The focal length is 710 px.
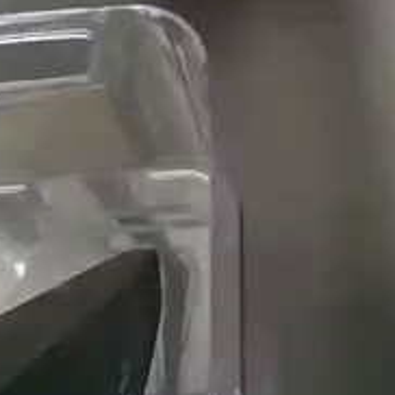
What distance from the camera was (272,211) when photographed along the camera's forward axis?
12.83 inches

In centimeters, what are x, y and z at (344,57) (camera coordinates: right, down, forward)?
(7.5, -7.2, 35.2)

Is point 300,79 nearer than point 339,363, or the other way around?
point 339,363

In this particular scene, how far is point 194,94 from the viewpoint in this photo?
26.6 centimetres

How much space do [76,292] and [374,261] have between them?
0.233m

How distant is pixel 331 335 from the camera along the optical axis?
0.296 meters

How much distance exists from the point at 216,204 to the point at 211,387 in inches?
3.25

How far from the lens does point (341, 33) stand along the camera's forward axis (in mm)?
358

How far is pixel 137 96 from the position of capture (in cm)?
29.4

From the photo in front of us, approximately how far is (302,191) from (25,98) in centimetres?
12.7

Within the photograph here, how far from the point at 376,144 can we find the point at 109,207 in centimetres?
13.0

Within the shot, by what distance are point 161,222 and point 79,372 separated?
0.255 metres

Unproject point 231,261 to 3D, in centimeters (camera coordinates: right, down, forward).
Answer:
(1.6, 2.8, 32.0)

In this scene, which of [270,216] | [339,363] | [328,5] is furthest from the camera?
[328,5]

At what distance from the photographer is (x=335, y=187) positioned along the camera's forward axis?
1.060ft

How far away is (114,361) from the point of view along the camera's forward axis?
0.090 metres

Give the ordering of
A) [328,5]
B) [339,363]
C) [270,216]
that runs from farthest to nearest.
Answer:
[328,5] → [270,216] → [339,363]

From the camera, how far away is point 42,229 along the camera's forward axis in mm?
351

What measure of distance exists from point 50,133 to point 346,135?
13.5 centimetres

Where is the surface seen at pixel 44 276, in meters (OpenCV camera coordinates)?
(-0.067, 0.036, 0.340)

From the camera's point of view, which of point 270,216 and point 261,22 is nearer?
point 270,216

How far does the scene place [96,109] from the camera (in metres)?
0.307
